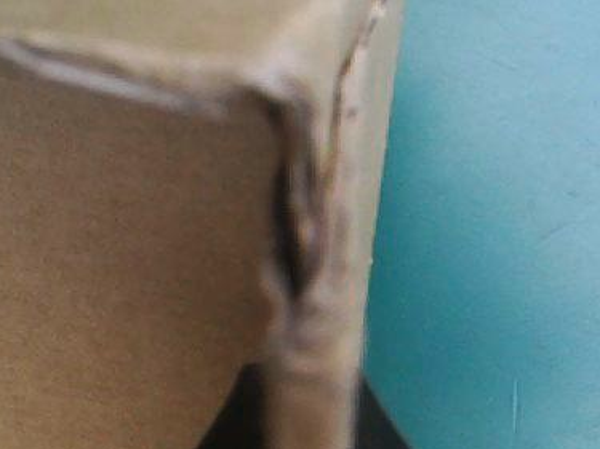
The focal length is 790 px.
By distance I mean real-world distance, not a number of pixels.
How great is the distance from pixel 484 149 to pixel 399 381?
0.065 metres

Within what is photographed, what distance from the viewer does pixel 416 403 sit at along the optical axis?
0.213 m

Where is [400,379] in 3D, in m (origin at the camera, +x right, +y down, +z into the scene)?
(0.027, 0.041, 0.211)

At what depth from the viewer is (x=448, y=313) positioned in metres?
0.212

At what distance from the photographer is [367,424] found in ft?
0.325

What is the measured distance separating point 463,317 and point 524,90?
61 mm

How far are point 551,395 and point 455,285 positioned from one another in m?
0.038

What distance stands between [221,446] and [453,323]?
129 mm

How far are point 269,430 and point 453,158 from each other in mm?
123

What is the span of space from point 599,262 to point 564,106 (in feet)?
0.136

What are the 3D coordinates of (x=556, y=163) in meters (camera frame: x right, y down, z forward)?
(0.066, -0.016, 0.204)

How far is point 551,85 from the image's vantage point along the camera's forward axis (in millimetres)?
199

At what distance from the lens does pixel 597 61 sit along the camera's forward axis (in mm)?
196

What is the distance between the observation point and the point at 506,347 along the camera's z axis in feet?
0.694

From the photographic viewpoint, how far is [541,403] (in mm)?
211

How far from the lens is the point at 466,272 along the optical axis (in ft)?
0.692

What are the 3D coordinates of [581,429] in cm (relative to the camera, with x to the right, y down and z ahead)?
(7.4, 5.4, 21.0)

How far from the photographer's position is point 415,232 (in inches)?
8.28
